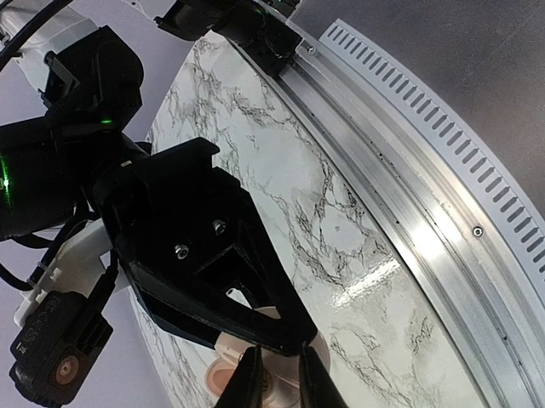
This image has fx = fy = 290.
- Depth to the point at (73, 103), please. (Unit: inches) Format: JSON
- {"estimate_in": 5.8}
- The point at (237, 138) is how far from the camera? (Unit: inches) Format: JSON
- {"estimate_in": 15.9}
- What's the camera's distance to the point at (300, 19)? (Unit: inches) Format: JSON
- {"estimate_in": 12.8}
- Distance of the point at (38, 318) from the lens? (Unit: inches) Format: JSON
- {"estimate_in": 3.4}
